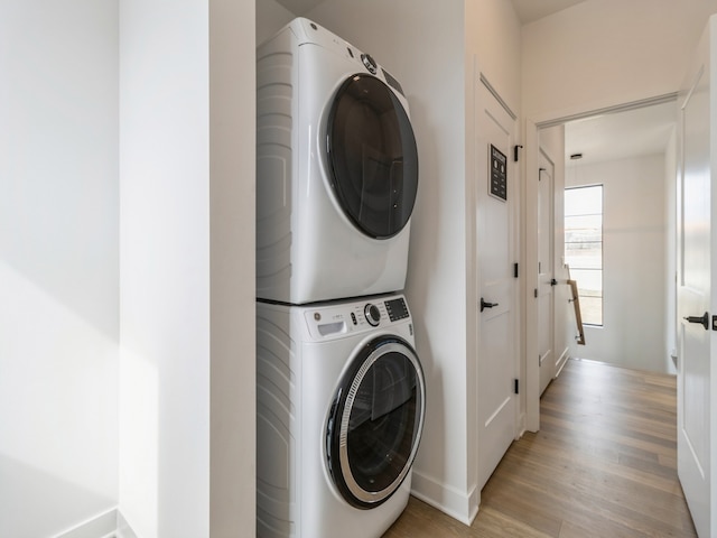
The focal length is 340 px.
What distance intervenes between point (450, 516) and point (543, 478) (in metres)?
0.64

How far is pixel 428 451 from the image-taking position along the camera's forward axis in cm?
163

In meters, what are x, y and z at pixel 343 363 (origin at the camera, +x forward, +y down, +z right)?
(1.13, 0.31, -0.05)

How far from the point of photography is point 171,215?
1.03 m

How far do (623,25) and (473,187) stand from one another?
1.54 meters

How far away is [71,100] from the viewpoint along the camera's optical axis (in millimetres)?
1272

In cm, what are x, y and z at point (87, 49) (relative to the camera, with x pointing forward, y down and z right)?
(131, -84, -103)

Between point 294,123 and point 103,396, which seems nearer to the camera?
point 294,123

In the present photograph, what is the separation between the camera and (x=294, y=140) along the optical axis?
43.6 inches

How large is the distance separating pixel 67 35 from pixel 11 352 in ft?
3.79

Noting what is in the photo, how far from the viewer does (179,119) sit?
0.98 meters

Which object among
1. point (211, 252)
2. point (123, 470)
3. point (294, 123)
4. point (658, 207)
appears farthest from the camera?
point (658, 207)

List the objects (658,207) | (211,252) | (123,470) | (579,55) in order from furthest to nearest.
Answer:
(658,207) > (579,55) > (123,470) > (211,252)

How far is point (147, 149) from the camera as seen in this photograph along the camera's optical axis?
46.4 inches

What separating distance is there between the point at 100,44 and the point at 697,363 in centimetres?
275

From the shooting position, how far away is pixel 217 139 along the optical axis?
0.88 metres

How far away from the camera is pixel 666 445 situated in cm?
214

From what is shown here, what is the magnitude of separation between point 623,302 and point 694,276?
168 inches

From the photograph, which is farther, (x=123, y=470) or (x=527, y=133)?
(x=527, y=133)

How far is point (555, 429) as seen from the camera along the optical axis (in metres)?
2.36

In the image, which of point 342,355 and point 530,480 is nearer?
point 342,355

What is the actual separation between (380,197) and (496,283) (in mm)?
1008

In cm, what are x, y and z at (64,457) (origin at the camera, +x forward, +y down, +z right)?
(129, 71, -110)
